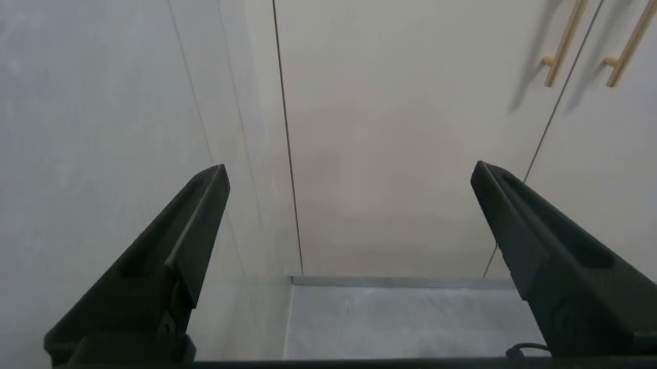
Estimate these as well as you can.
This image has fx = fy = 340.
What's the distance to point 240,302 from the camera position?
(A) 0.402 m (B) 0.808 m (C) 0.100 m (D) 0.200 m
(A)
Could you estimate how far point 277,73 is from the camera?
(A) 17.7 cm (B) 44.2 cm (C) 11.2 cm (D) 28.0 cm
(B)
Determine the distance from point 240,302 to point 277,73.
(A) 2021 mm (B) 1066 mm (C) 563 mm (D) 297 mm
(D)
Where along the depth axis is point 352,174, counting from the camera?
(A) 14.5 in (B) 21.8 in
(B)
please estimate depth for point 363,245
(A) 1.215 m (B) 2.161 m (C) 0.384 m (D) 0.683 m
(D)
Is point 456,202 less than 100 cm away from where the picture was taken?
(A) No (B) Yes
(B)
